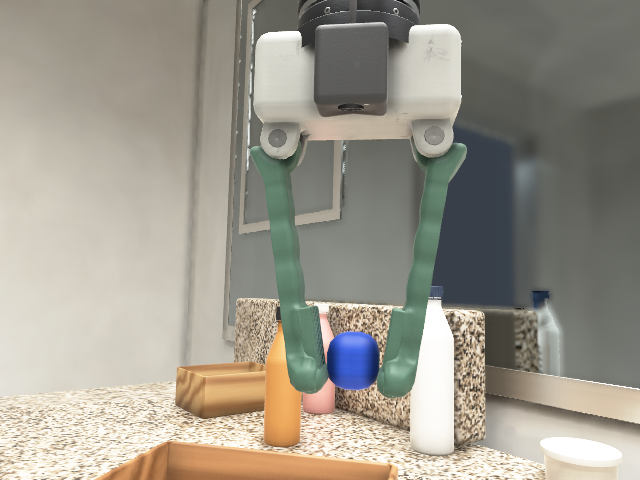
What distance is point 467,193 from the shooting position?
99.5 cm

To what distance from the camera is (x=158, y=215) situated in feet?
6.633

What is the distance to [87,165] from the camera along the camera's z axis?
1.874 meters

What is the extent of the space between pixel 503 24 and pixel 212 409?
914 millimetres

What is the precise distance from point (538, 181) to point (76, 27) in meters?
1.760

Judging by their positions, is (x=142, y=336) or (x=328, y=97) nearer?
(x=328, y=97)

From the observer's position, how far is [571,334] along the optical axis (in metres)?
0.812

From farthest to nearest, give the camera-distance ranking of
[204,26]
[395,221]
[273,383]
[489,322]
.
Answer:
1. [204,26]
2. [395,221]
3. [489,322]
4. [273,383]

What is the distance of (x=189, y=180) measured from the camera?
2110 millimetres

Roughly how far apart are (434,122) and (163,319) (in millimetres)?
1924

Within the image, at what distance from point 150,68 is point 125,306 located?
94.6cm

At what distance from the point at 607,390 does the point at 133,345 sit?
1641 mm

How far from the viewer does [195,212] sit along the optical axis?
2.087m

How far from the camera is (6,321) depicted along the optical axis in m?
1.691

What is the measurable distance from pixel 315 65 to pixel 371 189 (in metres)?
1.006

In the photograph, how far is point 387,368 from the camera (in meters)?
0.233

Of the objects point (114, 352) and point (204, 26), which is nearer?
point (114, 352)

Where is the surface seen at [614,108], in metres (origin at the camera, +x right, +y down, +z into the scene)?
(0.455, -0.203, 0.787)

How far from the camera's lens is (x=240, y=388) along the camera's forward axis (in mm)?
1012

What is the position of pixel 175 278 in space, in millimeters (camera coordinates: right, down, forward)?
(-580, 155, 2047)

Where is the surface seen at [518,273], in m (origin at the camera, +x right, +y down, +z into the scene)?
(0.348, 0.059, 0.895)

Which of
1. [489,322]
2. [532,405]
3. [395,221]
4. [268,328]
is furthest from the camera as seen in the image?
[268,328]

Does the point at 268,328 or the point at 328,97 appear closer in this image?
the point at 328,97
